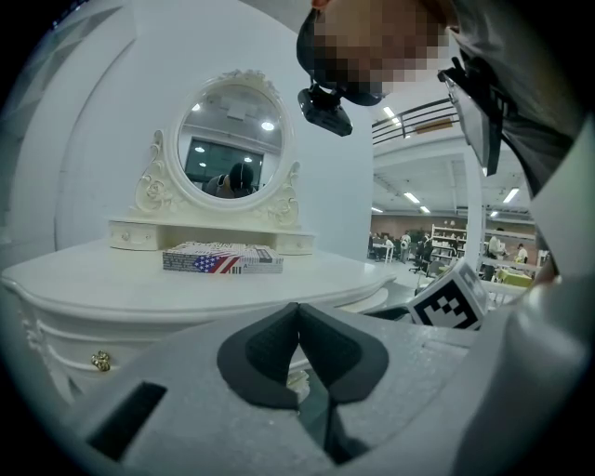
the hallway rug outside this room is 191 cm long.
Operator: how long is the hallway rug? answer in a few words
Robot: 191 cm long
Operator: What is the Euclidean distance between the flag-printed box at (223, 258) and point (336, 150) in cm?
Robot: About 86.2cm, straight-line.
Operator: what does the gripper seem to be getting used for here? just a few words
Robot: handling things on a dressing table
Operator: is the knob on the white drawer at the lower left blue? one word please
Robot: gold
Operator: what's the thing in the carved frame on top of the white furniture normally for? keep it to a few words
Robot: looking at your reflection
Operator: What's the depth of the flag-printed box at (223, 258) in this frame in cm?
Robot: Its depth is about 26.0cm.
